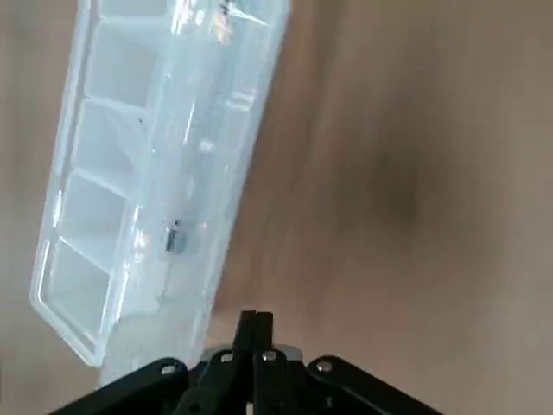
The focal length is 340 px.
- Hey, which is nearer the camera, the spot at pixel (282, 15) or the spot at pixel (257, 156)?
- The spot at pixel (282, 15).
- Hey, which is nearer the camera, the spot at pixel (111, 182) or the spot at pixel (143, 252)?
- The spot at pixel (143, 252).
- Hey, which is nearer the camera, the spot at pixel (141, 150) or the spot at pixel (232, 226)?
- The spot at pixel (141, 150).
- the depth at the spot at pixel (208, 183)? Roughly is fine. Spell it out.
- Two hundred thirteen millimetres.
- The spot at pixel (232, 226) to the spot at pixel (111, 182), how far? Roughly is fine. Spell it out.
- Ninety-six millimetres.
